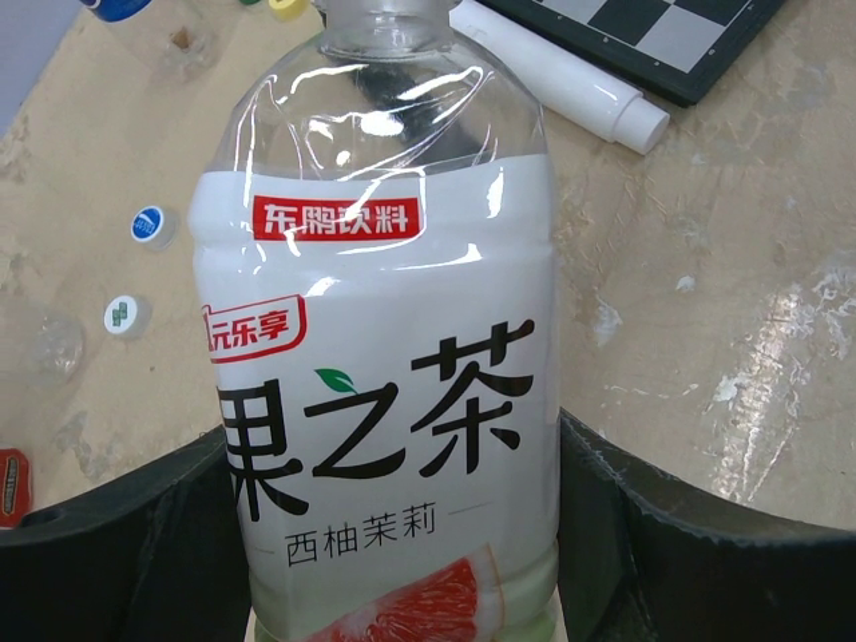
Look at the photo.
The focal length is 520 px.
Can I get the width of the white cap seen at (129, 313)? Answer: 3.2 centimetres
Estimate the distance between the camera and the white tube. Answer: 29.8 centimetres
whats closer to the camera the white cap seen at (129, 313) or the bottle seen at (372, 206) Answer: The bottle
